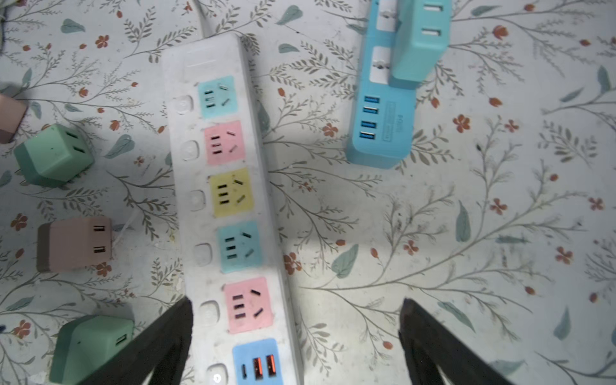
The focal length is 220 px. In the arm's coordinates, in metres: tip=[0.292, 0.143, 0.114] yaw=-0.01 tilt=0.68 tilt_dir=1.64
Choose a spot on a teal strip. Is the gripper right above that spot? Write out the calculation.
Teal strip: at (379, 133)
Where the gripper would land: (301, 272)
Offset right in the picture ≈ 0.068 m
Offset up in the picture ≈ 0.110 m
Picture right, in the arm's axes = (cos(yaw), sin(yaw)) = (cos(-0.01), sin(-0.01)) = (1.000, -0.010)
Picture up, in the arm's axes = (-sin(yaw), cos(yaw)) = (0.010, 1.000)
Move = offset right · picture right + offset up · picture up = 0.068 · (1.000, -0.010) + 0.110 · (0.010, 1.000) = (0.069, 0.109) m
New position = tip + move = (0.292, 0.143) + (0.069, 0.109) = (0.361, 0.252) m
Length of the move = √(0.069² + 0.109²) = 0.129 m
Lined up (within 0.02 m)? 0.129 ≥ 0.02, so no
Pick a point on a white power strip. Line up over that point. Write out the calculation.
White power strip: at (229, 200)
Where the gripper would land: (301, 272)
Offset right in the picture ≈ -0.059 m
Offset up in the picture ≈ 0.058 m
Picture right, in the arm's axes = (cos(yaw), sin(yaw)) = (cos(-0.01), sin(-0.01)) = (1.000, -0.010)
Picture up, in the arm's axes = (-sin(yaw), cos(yaw)) = (0.010, 1.000)
Move = offset right · picture right + offset up · picture up = -0.059 · (1.000, -0.010) + 0.058 · (0.010, 1.000) = (-0.058, 0.059) m
New position = tip + move = (0.292, 0.143) + (-0.058, 0.059) = (0.234, 0.202) m
Length of the move = √((-0.058)² + 0.059²) = 0.083 m
Lined up already (within 0.02 m)? 0.083 ≥ 0.02, so no
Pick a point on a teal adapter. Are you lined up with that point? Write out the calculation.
Teal adapter: at (419, 43)
Where the gripper would land: (301, 272)
Offset right in the picture ≈ 0.083 m
Offset up in the picture ≈ 0.148 m
Picture right, in the arm's axes = (cos(yaw), sin(yaw)) = (cos(-0.01), sin(-0.01)) = (1.000, -0.010)
Picture up, in the arm's axes = (-sin(yaw), cos(yaw)) = (0.010, 1.000)
Move = offset right · picture right + offset up · picture up = 0.083 · (1.000, -0.010) + 0.148 · (0.010, 1.000) = (0.084, 0.147) m
New position = tip + move = (0.292, 0.143) + (0.084, 0.147) = (0.376, 0.290) m
Length of the move = √(0.084² + 0.147²) = 0.169 m
Lined up (within 0.02 m)? 0.169 ≥ 0.02, so no
